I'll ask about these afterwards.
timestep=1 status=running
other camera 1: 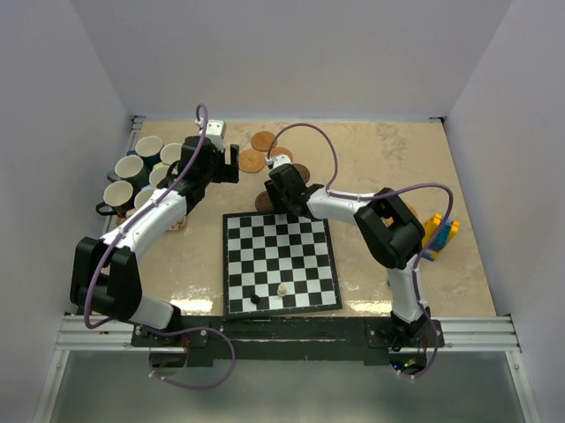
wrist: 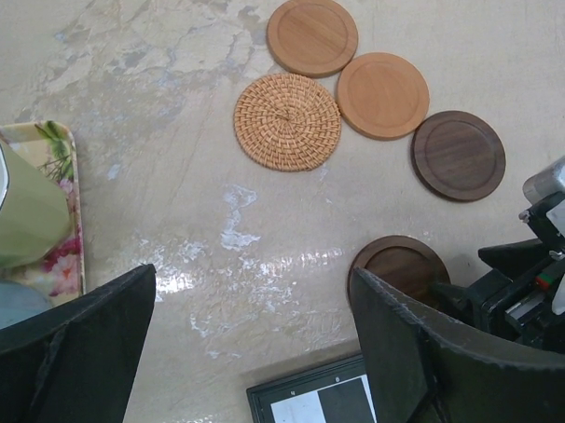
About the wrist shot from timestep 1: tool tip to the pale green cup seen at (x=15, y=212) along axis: 6.1 cm
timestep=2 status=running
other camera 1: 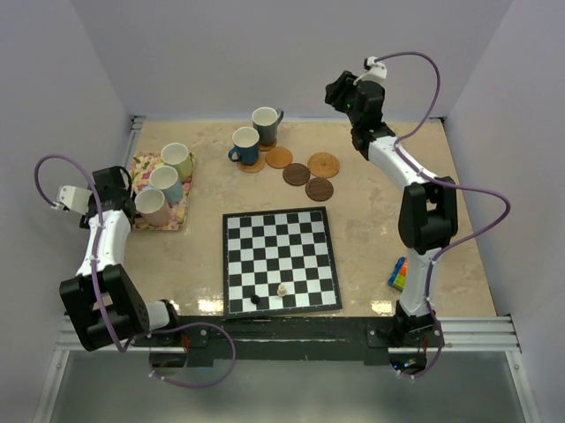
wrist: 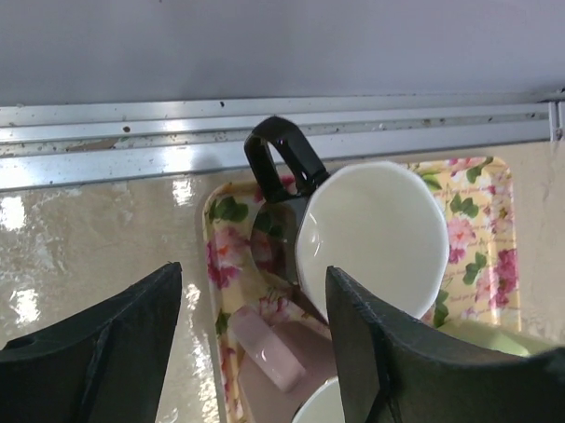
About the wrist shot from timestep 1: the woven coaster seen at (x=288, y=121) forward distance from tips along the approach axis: 20.7 cm
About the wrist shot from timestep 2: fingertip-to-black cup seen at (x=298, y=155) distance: 5.8 cm
